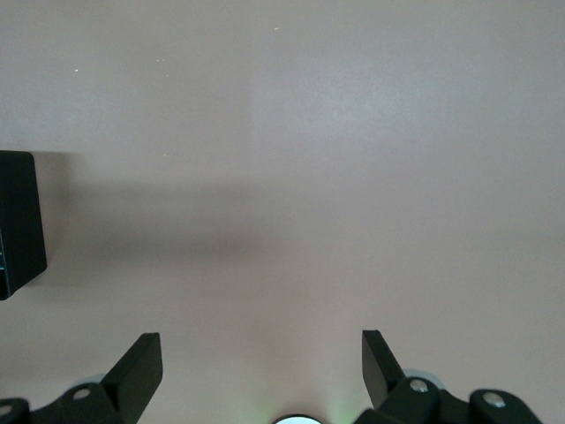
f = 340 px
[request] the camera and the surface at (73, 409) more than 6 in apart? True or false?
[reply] False.
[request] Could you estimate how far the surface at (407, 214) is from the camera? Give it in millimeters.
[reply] Around 612 mm.
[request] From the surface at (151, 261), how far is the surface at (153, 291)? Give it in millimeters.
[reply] Around 59 mm.
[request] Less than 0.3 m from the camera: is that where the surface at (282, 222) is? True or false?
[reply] False.
